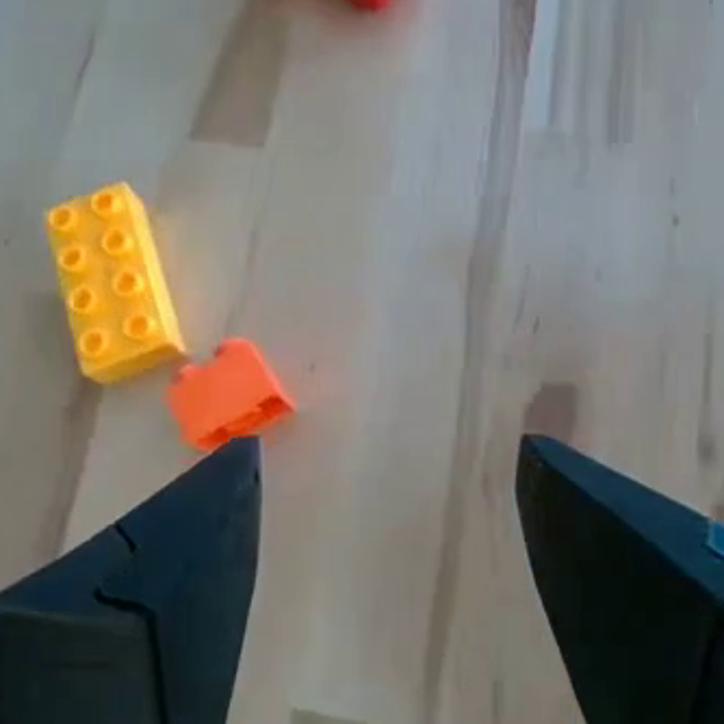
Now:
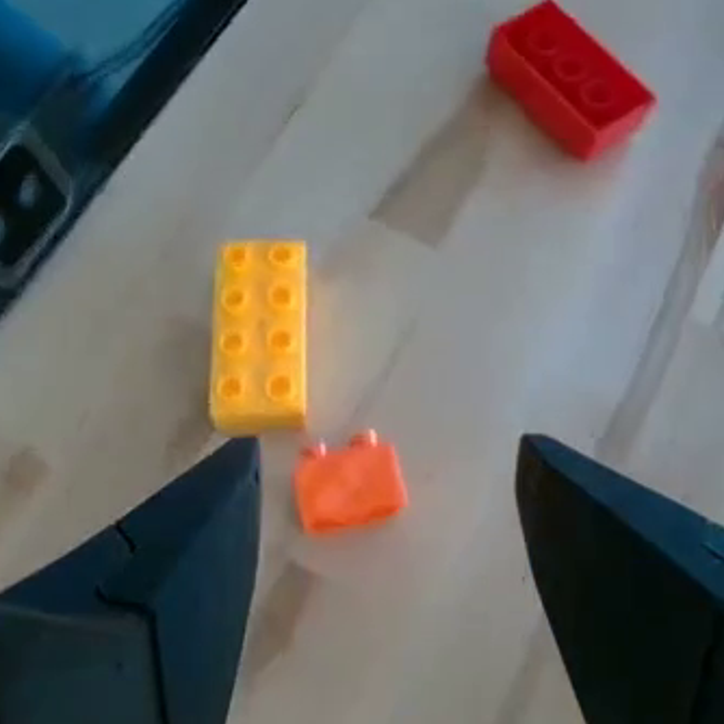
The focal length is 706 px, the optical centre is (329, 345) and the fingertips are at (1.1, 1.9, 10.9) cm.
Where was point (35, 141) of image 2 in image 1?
out of view
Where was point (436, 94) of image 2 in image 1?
out of view
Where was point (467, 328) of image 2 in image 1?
[311, 213]
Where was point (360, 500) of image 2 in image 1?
[236, 410]
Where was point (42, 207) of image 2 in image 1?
out of view
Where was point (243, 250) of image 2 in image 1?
[68, 209]
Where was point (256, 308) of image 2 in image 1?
[95, 260]
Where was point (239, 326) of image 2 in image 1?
[84, 282]
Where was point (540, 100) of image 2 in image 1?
out of view
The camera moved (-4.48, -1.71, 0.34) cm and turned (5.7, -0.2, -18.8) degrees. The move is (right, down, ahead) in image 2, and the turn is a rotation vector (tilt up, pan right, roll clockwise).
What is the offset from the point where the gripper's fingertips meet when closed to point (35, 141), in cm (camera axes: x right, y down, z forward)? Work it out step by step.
Match in image 1: out of view, so can't triangulate
Depth ≈ 24.2 cm
Right of the camera = (x - centre x) · depth / focal length = (35 - 329) · 24.2 / 706 = -10.1 cm
Down from the camera = (y - centre y) · depth / focal length = (141 - 345) · 24.2 / 706 = -7.0 cm
From the fingertips = (right, down, depth) - fingertips = (-10.1, -7.0, 24.2) - (1.1, 1.9, 10.9) = (-11.2, -8.9, 13.3) cm
Would the fingertips close on that exact spot? no
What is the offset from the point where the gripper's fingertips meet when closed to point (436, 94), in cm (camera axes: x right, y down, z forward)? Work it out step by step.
Match in image 1: out of view, so can't triangulate
Depth ≈ 30.3 cm
Right of the camera = (x - centre x) · depth / focal length = (436 - 329) · 30.3 / 706 = 4.6 cm
Down from the camera = (y - centre y) · depth / focal length = (94 - 345) · 30.3 / 706 = -10.8 cm
From the fingertips = (right, down, depth) - fingertips = (4.6, -10.8, 30.3) - (1.1, 1.9, 10.9) = (3.5, -12.7, 19.4) cm
Would the fingertips close on that exact spot? no
